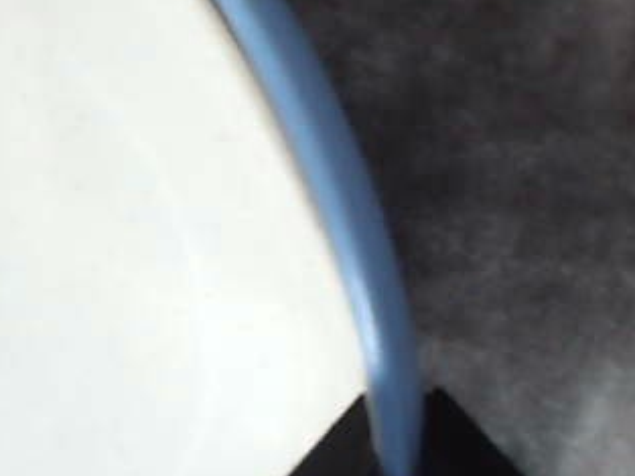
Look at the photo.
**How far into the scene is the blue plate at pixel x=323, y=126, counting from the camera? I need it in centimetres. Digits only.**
9.7

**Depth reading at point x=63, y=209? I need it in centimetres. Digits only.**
16.2

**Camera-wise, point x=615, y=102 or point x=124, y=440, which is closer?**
point x=615, y=102

